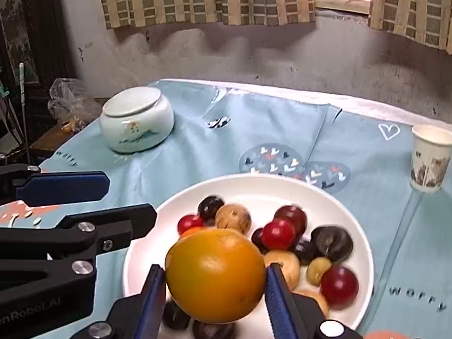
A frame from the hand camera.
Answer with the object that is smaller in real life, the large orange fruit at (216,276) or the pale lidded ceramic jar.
large orange fruit
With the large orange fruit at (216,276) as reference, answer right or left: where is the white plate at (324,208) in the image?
right
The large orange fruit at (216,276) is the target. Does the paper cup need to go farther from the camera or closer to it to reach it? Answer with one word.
closer
